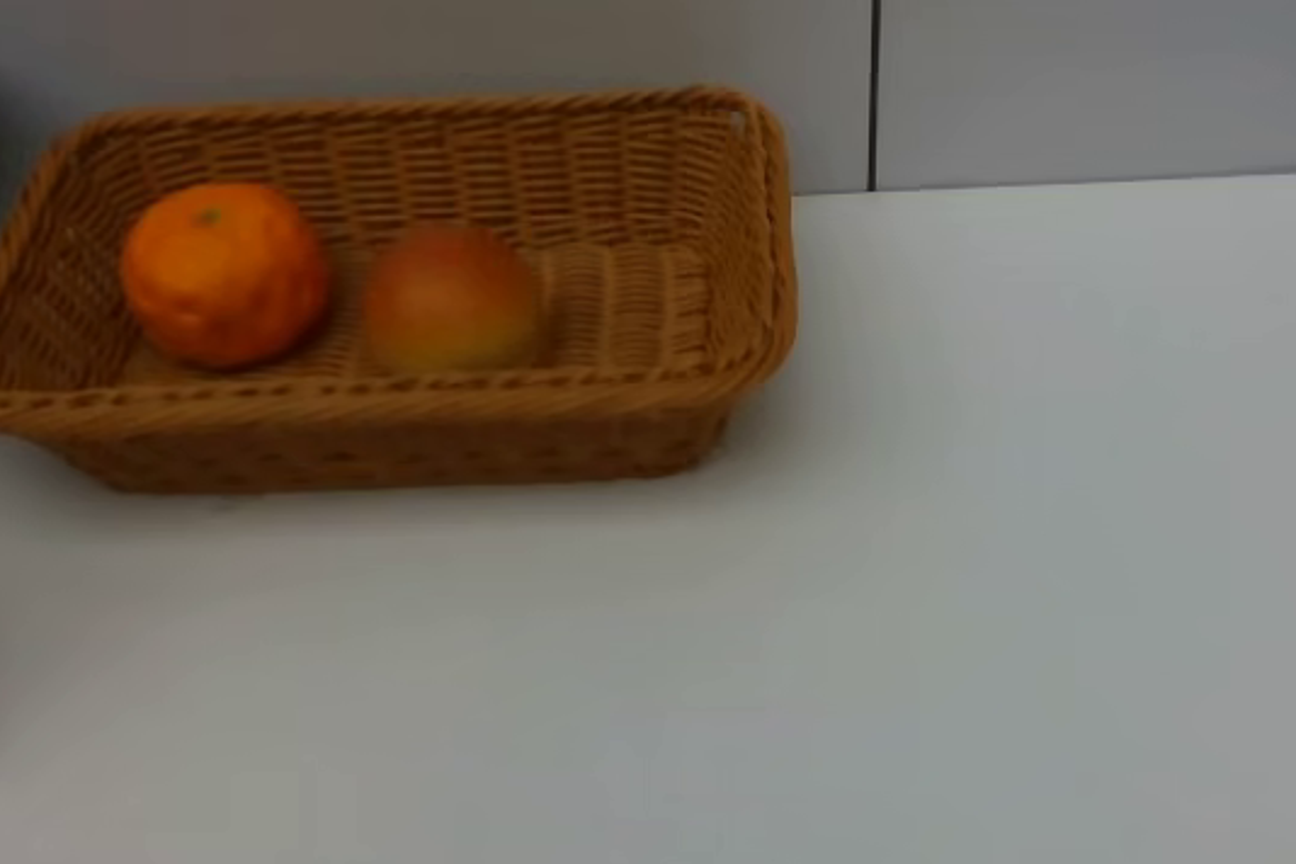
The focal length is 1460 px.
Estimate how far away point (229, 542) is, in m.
0.510
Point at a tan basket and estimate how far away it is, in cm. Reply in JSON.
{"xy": [644, 200], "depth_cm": 59.3}
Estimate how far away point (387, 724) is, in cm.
45.4
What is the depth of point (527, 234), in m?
0.598
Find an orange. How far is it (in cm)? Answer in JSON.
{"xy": [226, 275], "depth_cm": 52.1}
